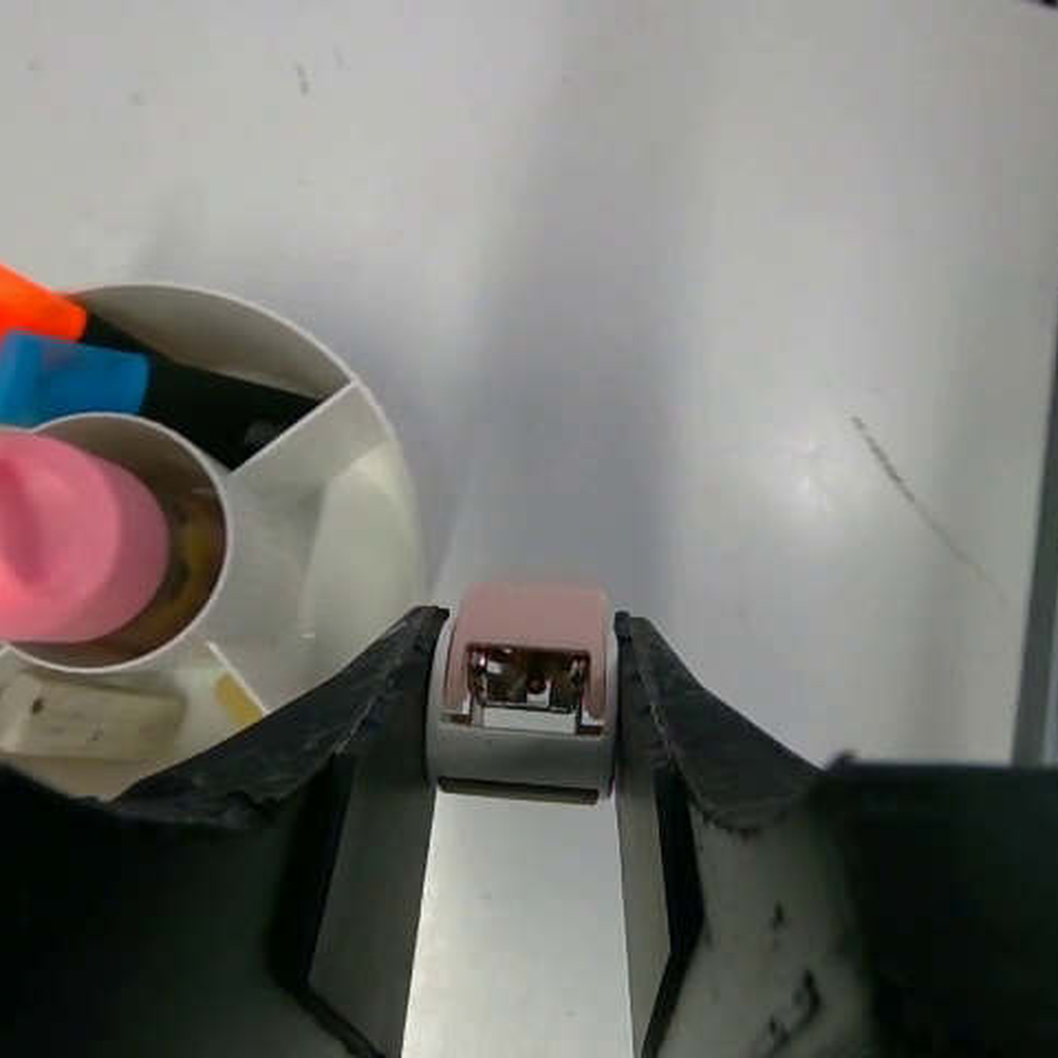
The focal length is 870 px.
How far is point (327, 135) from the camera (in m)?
0.343
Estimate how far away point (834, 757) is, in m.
0.336
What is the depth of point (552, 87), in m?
0.357
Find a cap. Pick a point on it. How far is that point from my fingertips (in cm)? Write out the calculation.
Where the fingertips would meet: at (526, 634), depth ≈ 14.9 cm
Cap: at (36, 541), depth ≈ 16.4 cm
Ahead = object depth − fingertip depth = 16.4 − 14.9 = 1.5 cm
Right of the fingertips ≈ -9.4 cm
Down from the fingertips ≈ -1.6 cm
Straight-line distance = √(ahead² + right² + down²) = √(1.5² + (-9.4)² + (-1.6)²) = 9.7 cm
